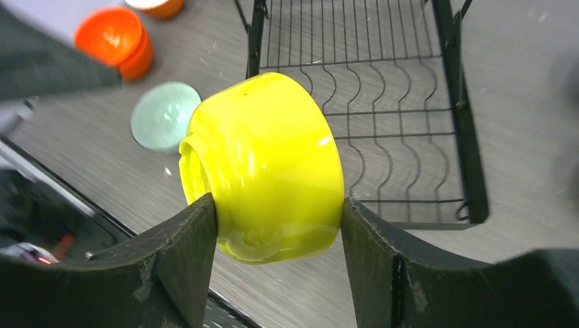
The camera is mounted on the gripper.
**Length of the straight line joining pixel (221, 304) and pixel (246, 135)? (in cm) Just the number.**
32.6

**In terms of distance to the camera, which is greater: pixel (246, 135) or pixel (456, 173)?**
pixel (456, 173)

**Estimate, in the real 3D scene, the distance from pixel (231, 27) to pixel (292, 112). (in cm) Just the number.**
48.1

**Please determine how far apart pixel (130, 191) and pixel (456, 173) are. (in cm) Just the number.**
46.9

